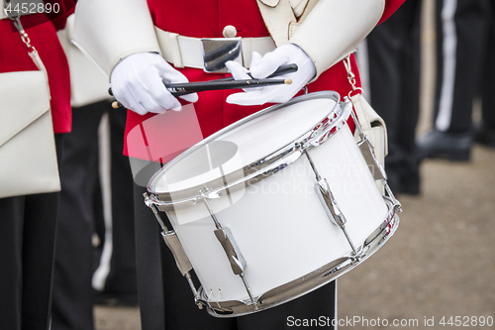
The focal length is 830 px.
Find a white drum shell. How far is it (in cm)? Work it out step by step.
Position in the image: (283, 222)
Endpoints: (194, 270), (370, 176)
Apparent span = √((370 - 194)² + (270 - 176)²) = 200 px
Real span ≈ 32.6 cm
Distance from the camera = focal length × real span / apparent span = 830 × 32.6 / 200 = 135.3 cm
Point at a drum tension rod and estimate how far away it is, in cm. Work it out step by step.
Position in the image: (230, 248)
Endpoints: (201, 190), (257, 308)
Apparent span = √((257 - 201)² + (308 - 190)²) = 131 px
Real span ≈ 21.2 cm
Distance from the camera = focal length × real span / apparent span = 830 × 21.2 / 131 = 134.3 cm
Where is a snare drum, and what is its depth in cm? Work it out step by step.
Position in the image: (272, 206)
Endpoints: (173, 252), (371, 155)
Apparent span = √((371 - 173)² + (252 - 155)²) = 220 px
Real span ≈ 36.2 cm
Distance from the camera = focal length × real span / apparent span = 830 × 36.2 / 220 = 136.6 cm
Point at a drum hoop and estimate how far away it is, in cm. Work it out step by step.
Position in the image: (260, 165)
Endpoints: (153, 202), (351, 107)
Apparent span = √((351 - 153)² + (202 - 107)²) = 220 px
Real span ≈ 35.0 cm
Distance from the camera = focal length × real span / apparent span = 830 × 35.0 / 220 = 132.0 cm
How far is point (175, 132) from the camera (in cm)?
146.3
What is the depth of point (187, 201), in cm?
133.7
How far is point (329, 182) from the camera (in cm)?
135.8
